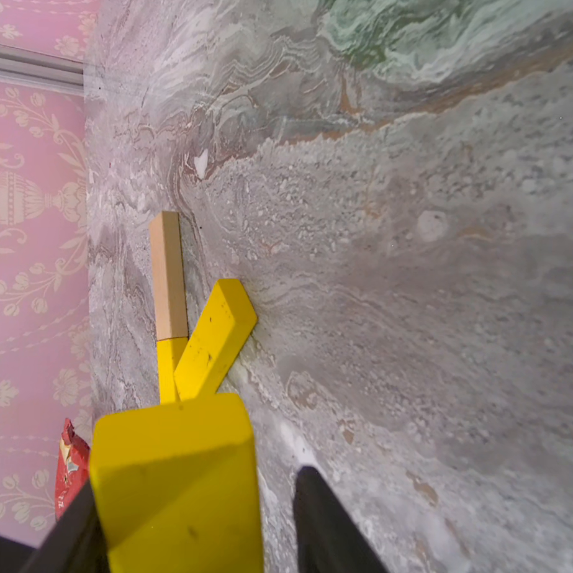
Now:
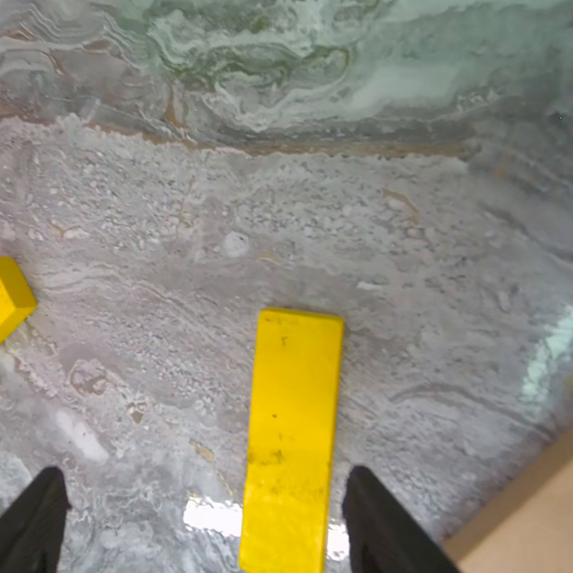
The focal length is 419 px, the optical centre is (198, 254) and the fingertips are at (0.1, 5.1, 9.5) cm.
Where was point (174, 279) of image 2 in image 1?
[367, 278]
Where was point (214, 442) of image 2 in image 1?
[436, 479]
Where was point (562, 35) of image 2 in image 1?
out of view
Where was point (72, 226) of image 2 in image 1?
[276, 241]
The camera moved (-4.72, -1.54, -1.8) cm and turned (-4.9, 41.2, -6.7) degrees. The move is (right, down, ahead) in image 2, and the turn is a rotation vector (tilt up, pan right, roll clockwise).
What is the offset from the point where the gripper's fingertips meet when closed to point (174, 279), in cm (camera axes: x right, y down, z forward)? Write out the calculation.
Match in image 1: (367, 278)
Lens distortion: small
With the camera's turn undone = (367, 278) rotated by (4.9, -41.2, 6.7) degrees = (51, 242)
Shift in x = 51 - 174 = -123 px
Pixels from centre = 51 - 198 = -147 px
Depth = (focal length · move right - pixels from centre · move ahead) / shift = (419 · (-4.72) - (-147) · (-1.8)) / (-123) = (-1977.68 - 264.6) / (-123) = -2242.28 / (-123) = 18.2 cm
Right of the camera = (x - centre x) · depth / focal length = (174 - 198) · 18.2 / 419 = -1.0 cm
Down from the camera = (y - centre y) · depth / focal length = (279 - 254) · 18.2 / 419 = 1.1 cm
From the fingertips = (right, down, depth) - fingertips = (-1.0, 1.1, 18.2) - (0.1, 5.1, 9.5) = (-1.1, -4.0, 8.7) cm
Would the fingertips close on that exact spot? no
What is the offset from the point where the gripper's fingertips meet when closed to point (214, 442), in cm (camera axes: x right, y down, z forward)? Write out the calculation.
Match in image 1: (436, 479)
Lens distortion: small
With the camera's turn undone = (436, 479) rotated by (4.9, -41.2, 6.7) degrees = (88, 421)
Shift in x = 88 - 214 = -126 px
Pixels from centre = 88 - 198 = -110 px
Depth = (focal length · move right - pixels from centre · move ahead) / shift = (419 · (-4.72) - (-110) · (-1.8)) / (-126) = (-1977.68 - 198) / (-126) = -2175.68 / (-126) = 17.3 cm
Right of the camera ≈ 0.7 cm
Down from the camera ≈ 7.3 cm
From the fingertips = (right, down, depth) - fingertips = (0.7, 7.3, 17.3) - (0.1, 5.1, 9.5) = (0.6, 2.2, 7.8) cm
Would the fingertips close on that exact spot? no
